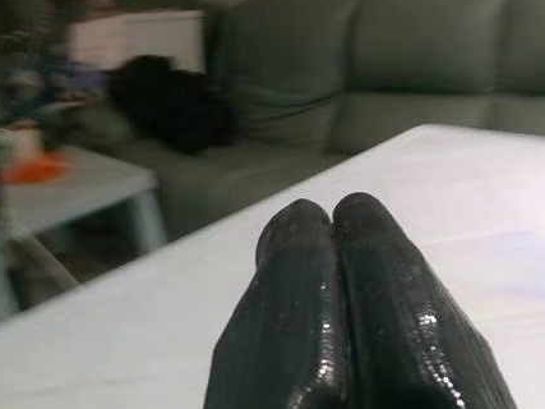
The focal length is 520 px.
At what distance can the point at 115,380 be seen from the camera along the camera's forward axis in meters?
0.293

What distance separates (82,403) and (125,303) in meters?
0.094

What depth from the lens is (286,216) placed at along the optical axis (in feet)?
0.298

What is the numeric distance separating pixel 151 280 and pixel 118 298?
30 mm

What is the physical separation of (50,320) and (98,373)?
7.3 cm

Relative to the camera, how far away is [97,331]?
33.6 centimetres

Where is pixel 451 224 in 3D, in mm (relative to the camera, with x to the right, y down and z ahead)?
(159, 17, 459)

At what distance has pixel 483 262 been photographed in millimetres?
397

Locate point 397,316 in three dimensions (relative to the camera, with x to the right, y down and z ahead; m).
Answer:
(0.015, 0.013, 0.062)

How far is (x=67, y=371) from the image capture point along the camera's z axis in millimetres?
302

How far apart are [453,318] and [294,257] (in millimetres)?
23

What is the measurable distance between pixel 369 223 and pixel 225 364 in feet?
0.111

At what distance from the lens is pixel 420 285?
0.066m

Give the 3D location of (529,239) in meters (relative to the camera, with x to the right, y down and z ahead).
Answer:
(0.213, 0.029, 0.426)

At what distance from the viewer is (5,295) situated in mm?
1010

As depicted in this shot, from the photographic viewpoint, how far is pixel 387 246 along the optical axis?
2.92 inches

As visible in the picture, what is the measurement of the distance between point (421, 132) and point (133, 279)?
0.581 meters

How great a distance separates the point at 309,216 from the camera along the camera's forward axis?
88mm
